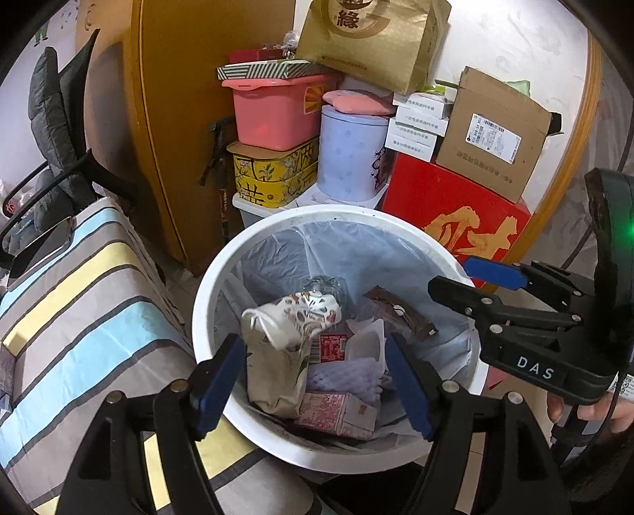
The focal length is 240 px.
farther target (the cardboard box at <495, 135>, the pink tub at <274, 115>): pink tub
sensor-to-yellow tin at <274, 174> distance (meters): 0.599
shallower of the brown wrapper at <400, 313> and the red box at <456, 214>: brown wrapper
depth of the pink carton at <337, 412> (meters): 0.162
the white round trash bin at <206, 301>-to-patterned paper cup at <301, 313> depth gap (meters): 0.031
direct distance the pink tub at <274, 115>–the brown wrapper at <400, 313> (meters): 0.520
